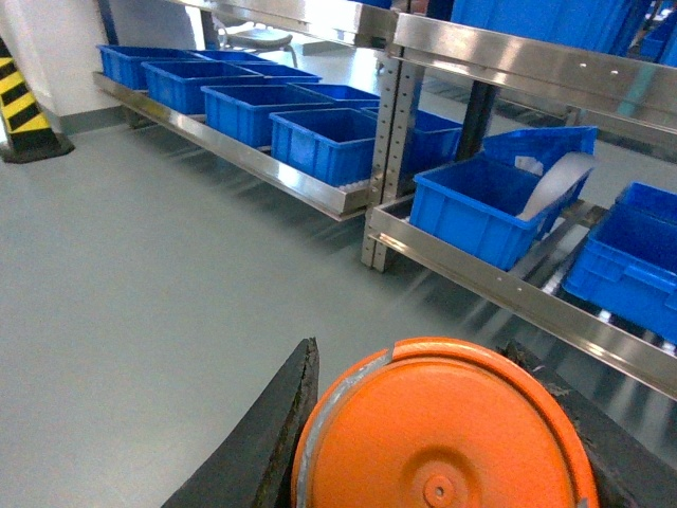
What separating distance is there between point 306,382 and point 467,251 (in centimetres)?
117.8

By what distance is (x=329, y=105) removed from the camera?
77.50 inches

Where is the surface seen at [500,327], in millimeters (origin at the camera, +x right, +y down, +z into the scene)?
(561, 234, 1516)

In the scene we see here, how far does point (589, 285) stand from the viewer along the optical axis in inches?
43.71

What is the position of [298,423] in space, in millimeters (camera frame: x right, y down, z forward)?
(-8, 30, 79)

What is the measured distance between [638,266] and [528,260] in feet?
0.923

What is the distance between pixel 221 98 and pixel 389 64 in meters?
0.856

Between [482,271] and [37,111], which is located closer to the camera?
[482,271]

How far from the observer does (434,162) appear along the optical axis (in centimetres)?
191.6

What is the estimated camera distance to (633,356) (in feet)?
3.298

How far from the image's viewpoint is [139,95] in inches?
85.79

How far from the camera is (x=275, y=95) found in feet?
6.976

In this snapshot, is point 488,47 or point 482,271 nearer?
point 488,47

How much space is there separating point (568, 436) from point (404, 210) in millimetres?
1376

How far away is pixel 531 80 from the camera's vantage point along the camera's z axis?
896 millimetres

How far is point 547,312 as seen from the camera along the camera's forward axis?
1105 mm

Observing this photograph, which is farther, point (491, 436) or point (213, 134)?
point (213, 134)
